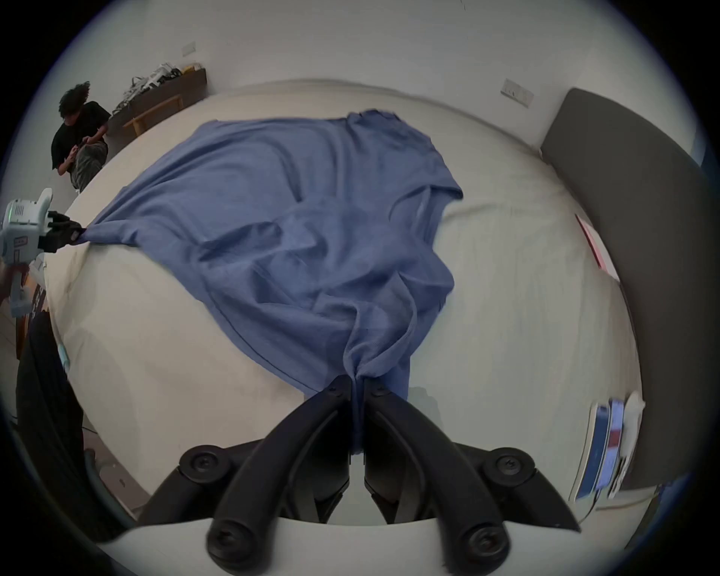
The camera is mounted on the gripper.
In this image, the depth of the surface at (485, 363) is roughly 15.7cm.
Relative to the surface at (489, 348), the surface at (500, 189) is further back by 14.6cm.
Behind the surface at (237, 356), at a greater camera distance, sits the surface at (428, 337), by 2.6cm.
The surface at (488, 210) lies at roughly 26.5cm from the camera.
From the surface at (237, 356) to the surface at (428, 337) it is 15.1cm.
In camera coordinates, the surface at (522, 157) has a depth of 48.0cm.
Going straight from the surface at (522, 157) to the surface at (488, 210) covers 52.0cm.
